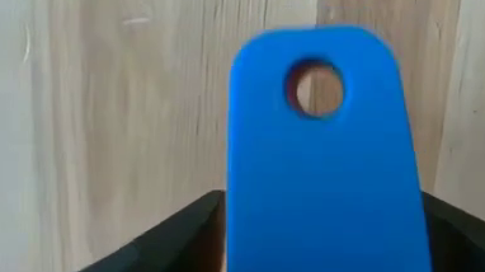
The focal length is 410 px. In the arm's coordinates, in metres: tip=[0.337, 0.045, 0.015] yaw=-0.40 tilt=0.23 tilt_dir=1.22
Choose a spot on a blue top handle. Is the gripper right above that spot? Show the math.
Blue top handle: at (320, 226)
Spot straight below the gripper: (322, 211)
Gap right in the image ~ -0.004 m
Gap up in the image ~ 0.008 m (measured parallel to the ground, though from here the point appears below the landing spot)
Image right, in the arm's axes = (cos(yaw), sin(yaw)) = (cos(-0.40), sin(-0.40)) = (0.921, -0.389)
Image up, in the arm's axes = (-sin(yaw), cos(yaw)) = (0.389, 0.921)
Move = gap right * image right + gap up * image up = -0.004 * (0.921, -0.389) + 0.008 * (0.389, 0.921) = (-0.001, 0.009) m
New position = tip + move = (0.337, 0.045) + (-0.001, 0.009) = (0.336, 0.054) m
Distance to move = sqrt((-0.001)**2 + 0.009**2) = 0.009 m
Lined up (within 0.02 m)? 0.009 < 0.02, so yes
